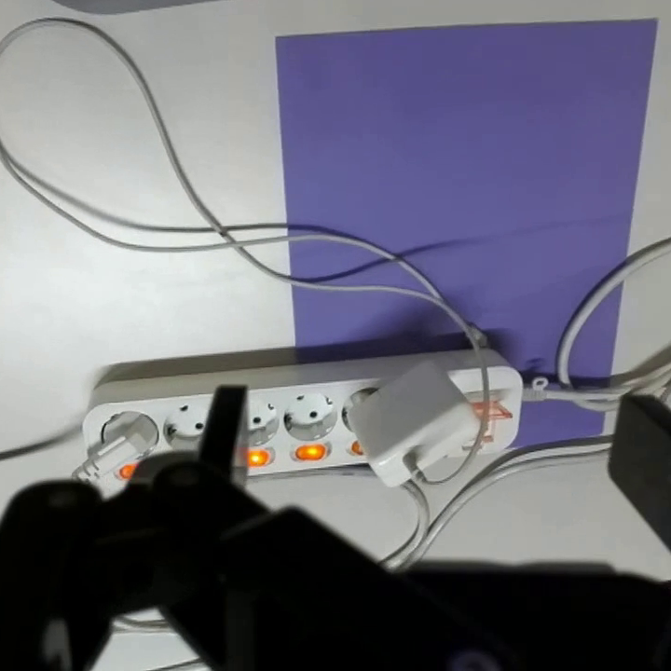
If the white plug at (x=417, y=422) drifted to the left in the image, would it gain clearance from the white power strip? No.
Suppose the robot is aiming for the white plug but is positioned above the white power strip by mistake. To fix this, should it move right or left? Right.
